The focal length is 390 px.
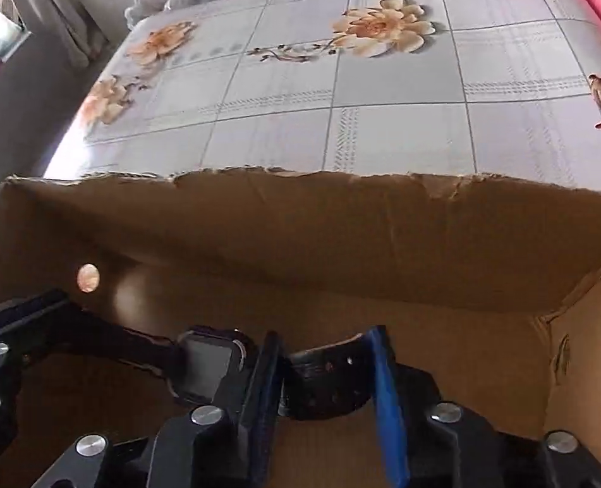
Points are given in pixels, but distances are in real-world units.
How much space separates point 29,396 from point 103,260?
0.367ft

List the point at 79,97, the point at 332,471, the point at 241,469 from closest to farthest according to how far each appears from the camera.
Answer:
the point at 241,469
the point at 332,471
the point at 79,97

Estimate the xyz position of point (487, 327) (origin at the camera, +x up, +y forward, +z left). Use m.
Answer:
(-0.043, 0.179, -0.095)

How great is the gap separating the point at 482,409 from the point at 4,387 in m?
0.21

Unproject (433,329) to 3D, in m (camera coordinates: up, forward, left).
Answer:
(-0.044, 0.188, -0.068)

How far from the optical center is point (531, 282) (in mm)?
140

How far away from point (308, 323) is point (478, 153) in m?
0.15

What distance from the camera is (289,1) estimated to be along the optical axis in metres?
0.39

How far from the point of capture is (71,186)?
168 millimetres

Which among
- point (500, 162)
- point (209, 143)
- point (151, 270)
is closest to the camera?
point (500, 162)

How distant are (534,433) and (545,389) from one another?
2.3cm

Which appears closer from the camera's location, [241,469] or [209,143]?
[241,469]

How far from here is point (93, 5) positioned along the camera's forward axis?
132.0 cm

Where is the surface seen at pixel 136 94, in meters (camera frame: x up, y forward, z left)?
(0.164, 0.379, 0.182)

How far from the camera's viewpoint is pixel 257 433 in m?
0.07

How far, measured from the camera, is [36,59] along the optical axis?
1114 mm

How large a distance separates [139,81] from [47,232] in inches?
9.83

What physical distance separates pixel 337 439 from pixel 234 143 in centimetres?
22.3

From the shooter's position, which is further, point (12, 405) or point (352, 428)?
point (352, 428)

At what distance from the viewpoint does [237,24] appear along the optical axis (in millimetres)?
389

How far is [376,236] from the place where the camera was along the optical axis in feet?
0.46

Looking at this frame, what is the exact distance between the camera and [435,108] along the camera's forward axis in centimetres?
25.4

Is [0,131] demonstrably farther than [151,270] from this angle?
Yes
